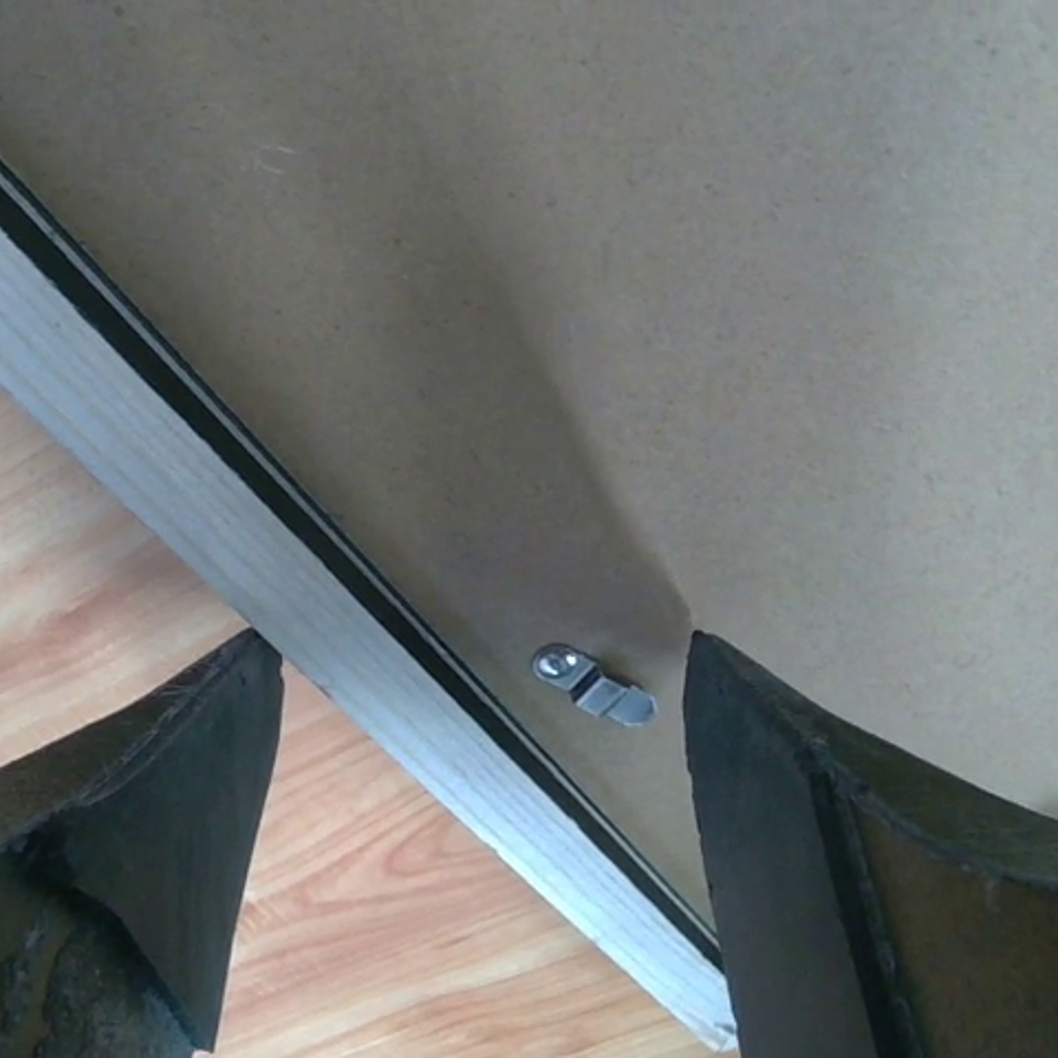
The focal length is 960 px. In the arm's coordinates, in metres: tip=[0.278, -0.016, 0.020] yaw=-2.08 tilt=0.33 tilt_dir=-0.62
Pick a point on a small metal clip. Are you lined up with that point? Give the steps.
Small metal clip: at (611, 699)
Going straight down, the gripper lands at: (479, 628)
Gap right in the image ≈ 0.022 m
Gap up in the image ≈ -0.015 m
Image right, in the arm's axes = (cos(yaw), sin(yaw)) = (cos(-2.08), sin(-2.08)) = (-0.487, -0.873)
Image up, in the arm's axes = (-sin(yaw), cos(yaw)) = (0.873, -0.487)
Move = gap right · image right + gap up · image up = 0.022 · (-0.487, -0.873) + (-0.015) · (0.873, -0.487) = (-0.024, -0.012) m
Target = tip + move = (0.278, -0.016) + (-0.024, -0.012) = (0.254, -0.028) m
Length of the move = √((-0.024)² + (-0.012)²) = 0.027 m
Lined up (within 0.02 m)? 0.027 ≥ 0.02, so no
